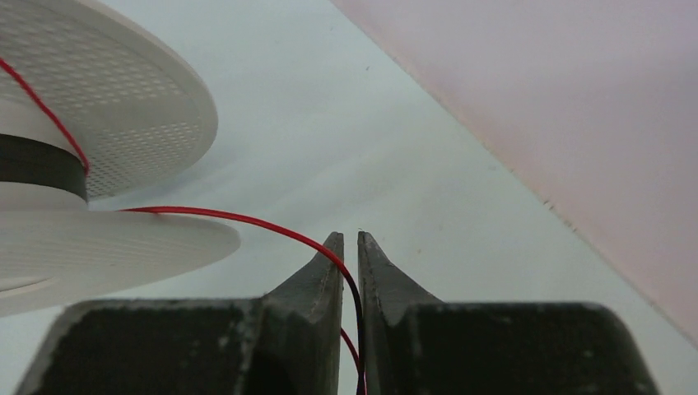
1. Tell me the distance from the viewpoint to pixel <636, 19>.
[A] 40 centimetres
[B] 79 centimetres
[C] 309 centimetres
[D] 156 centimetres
A
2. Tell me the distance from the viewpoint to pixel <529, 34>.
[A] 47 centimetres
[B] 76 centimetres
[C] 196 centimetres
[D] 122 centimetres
A
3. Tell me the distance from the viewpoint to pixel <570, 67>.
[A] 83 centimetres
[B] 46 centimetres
B
